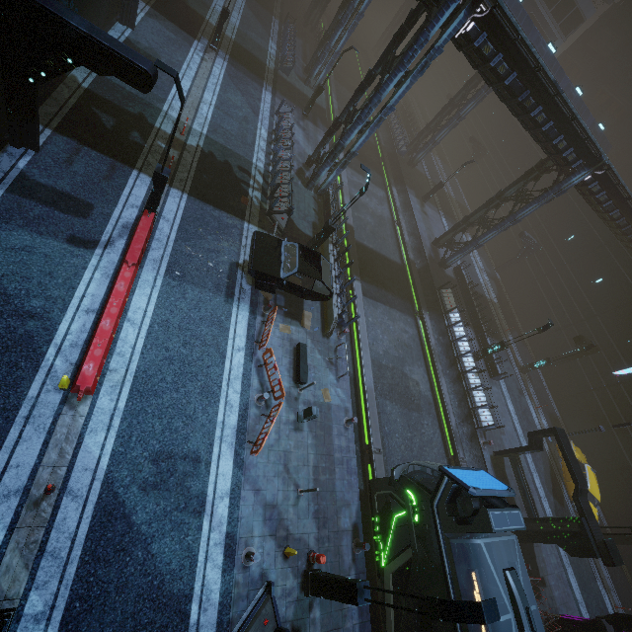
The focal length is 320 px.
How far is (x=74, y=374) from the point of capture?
8.95 m

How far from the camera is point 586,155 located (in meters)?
19.1

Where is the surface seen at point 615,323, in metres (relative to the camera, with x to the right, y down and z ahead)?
(25.56, 0.63, 26.95)

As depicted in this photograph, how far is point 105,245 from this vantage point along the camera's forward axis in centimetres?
1116

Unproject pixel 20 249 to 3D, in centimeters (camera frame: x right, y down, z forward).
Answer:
(-896, -202, 957)

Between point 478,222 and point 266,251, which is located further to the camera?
point 478,222

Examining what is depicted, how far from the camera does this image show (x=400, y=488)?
11.2 meters

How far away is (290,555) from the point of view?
32.2ft

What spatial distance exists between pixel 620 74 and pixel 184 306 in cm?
6919

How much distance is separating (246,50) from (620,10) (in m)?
62.2

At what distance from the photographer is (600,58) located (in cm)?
4941

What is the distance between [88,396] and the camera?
29.1ft

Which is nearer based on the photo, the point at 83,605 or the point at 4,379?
the point at 83,605

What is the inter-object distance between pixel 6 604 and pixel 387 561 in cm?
1045

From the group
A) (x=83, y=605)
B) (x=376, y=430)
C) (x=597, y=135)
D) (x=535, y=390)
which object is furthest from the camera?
(x=597, y=135)

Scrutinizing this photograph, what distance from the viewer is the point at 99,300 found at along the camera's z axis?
10.2 metres

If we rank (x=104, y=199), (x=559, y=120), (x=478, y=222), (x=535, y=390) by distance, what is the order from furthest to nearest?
1. (x=535, y=390)
2. (x=478, y=222)
3. (x=559, y=120)
4. (x=104, y=199)

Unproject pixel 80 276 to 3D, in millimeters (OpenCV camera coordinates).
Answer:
(-7605, -1259, 10203)

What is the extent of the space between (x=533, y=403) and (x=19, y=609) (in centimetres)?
3095

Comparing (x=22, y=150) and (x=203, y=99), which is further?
(x=203, y=99)

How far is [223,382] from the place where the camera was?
11375mm

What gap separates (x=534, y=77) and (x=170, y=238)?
62.1ft

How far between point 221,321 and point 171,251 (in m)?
3.47
